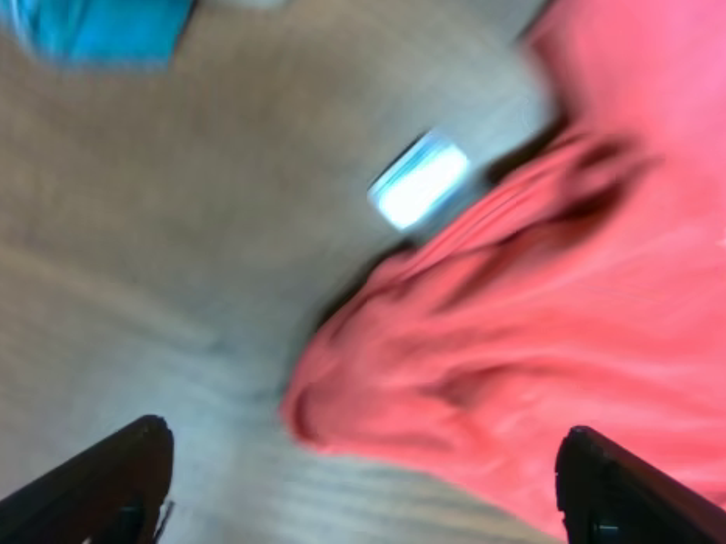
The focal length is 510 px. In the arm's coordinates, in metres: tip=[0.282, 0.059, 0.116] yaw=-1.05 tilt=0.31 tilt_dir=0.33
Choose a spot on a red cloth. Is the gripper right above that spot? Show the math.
Red cloth: at (565, 317)
Spot straight below the gripper: (348, 301)
Error right in the image ≈ 0.096 m
Error up in the image ≈ -0.007 m
Image right, in the arm's axes = (cos(yaw), sin(yaw)) = (cos(-1.05), sin(-1.05)) = (0.498, -0.867)
Image up, in the arm's axes = (-sin(yaw), cos(yaw)) = (0.867, 0.498)
Move = error right * image right + error up * image up = 0.096 * (0.498, -0.867) + (-0.007) * (0.867, 0.498) = (0.042, -0.087) m
Target = tip + move = (0.282, 0.059) + (0.042, -0.087) = (0.324, -0.028) m
Distance to move = sqrt(0.042^2 + (-0.087)^2) = 0.097 m
Lined up (within 0.02 m)? 0.097 >= 0.02, so no
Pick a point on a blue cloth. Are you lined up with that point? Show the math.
Blue cloth: at (81, 24)
Spot straight below the gripper: (348, 301)
Error right in the image ≈ -0.091 m
Error up in the image ≈ 0.102 m
Image right, in the arm's axes = (cos(yaw), sin(yaw)) = (cos(-1.05), sin(-1.05)) = (0.498, -0.867)
Image up, in the arm's axes = (-sin(yaw), cos(yaw)) = (0.867, 0.498)
Move = error right * image right + error up * image up = -0.091 * (0.498, -0.867) + 0.102 * (0.867, 0.498) = (0.043, 0.130) m
Target = tip + move = (0.282, 0.059) + (0.043, 0.130) = (0.325, 0.189) m
Distance to move = sqrt(0.043^2 + 0.130^2) = 0.137 m
Lined up (within 0.02 m)? 0.137 >= 0.02, so no
